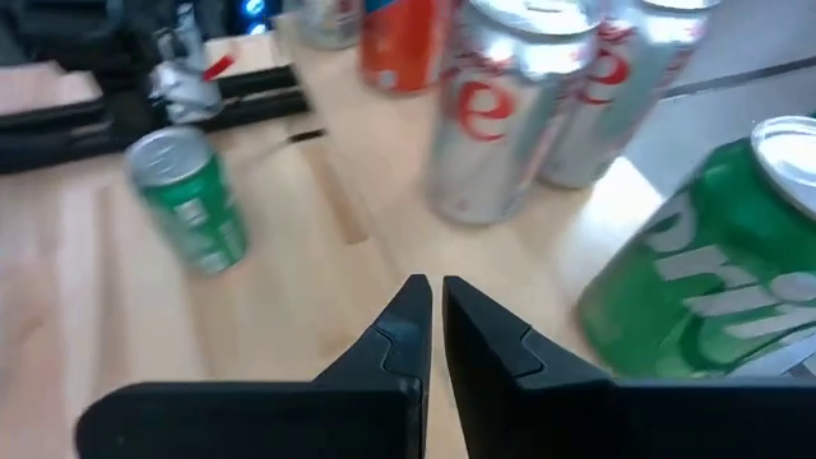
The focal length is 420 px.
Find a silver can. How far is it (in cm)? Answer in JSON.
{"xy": [523, 43], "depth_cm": 16.4}
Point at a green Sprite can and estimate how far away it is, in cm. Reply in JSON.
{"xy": [698, 301], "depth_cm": 14.7}
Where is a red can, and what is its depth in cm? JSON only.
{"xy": [403, 23], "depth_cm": 26.7}
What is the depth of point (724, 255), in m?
0.133
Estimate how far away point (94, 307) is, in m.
0.345
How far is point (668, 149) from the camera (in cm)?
179.3
